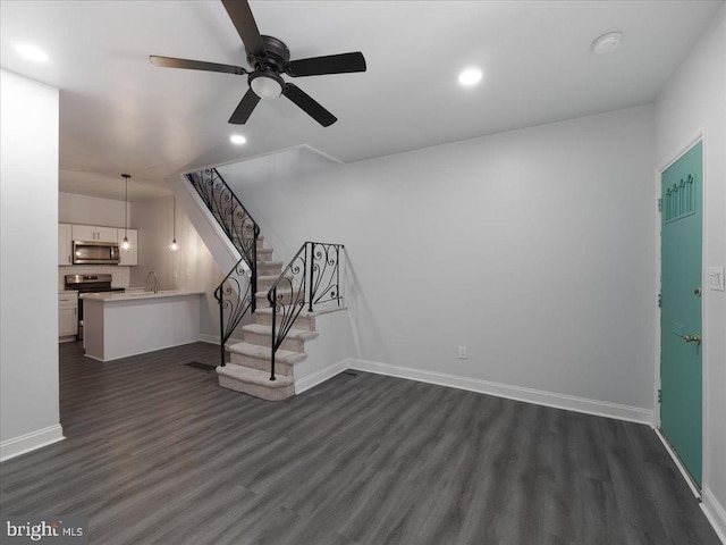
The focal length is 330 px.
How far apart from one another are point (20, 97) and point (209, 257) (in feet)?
12.6

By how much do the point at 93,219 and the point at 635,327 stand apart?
915 centimetres

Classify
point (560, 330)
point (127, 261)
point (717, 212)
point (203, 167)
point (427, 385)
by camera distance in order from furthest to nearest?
point (127, 261) > point (203, 167) > point (427, 385) > point (560, 330) > point (717, 212)

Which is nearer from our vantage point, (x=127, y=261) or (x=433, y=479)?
(x=433, y=479)

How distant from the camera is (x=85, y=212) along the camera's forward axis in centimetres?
678

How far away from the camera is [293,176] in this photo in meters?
5.11

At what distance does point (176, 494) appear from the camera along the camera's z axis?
2.03 metres

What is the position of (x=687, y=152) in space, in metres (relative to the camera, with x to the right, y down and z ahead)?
(2.23, -0.82, 2.26)

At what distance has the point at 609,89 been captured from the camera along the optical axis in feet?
8.80

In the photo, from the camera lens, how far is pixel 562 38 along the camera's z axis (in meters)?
2.09

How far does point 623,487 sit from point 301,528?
2.03 m

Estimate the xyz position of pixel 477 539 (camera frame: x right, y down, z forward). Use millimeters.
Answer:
(590, 1383, 1710)

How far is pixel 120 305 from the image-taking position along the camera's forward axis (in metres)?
5.06

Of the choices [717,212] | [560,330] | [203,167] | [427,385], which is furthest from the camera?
[203,167]

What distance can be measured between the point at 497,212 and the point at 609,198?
3.23 feet

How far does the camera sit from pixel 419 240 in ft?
13.4

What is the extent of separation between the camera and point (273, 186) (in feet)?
17.6

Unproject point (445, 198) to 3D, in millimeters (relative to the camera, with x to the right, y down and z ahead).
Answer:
(971, -878, 3900)

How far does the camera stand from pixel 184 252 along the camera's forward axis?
6.54 meters

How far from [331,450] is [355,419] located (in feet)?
1.76

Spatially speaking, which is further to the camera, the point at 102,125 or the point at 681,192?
the point at 102,125

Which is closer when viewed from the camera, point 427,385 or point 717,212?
point 717,212

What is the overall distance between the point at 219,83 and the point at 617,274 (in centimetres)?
384
